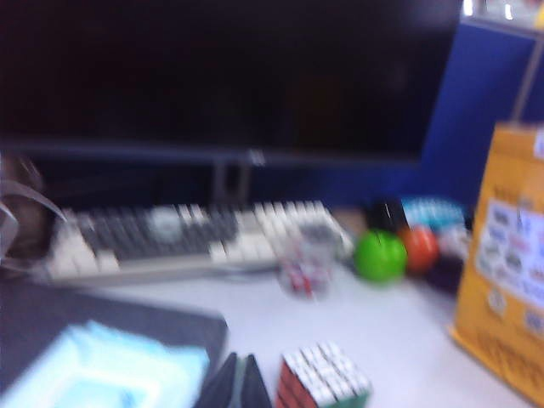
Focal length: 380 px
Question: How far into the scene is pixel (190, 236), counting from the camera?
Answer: 58 centimeters from the camera.

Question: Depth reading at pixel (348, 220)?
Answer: Approximately 79 centimeters.

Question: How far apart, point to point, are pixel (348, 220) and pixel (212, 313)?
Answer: Around 39 centimeters, point to point.

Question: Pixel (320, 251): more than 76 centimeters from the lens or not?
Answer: nope

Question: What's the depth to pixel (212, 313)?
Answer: About 48 centimeters from the camera.

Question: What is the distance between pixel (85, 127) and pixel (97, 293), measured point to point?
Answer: Close to 20 centimeters.

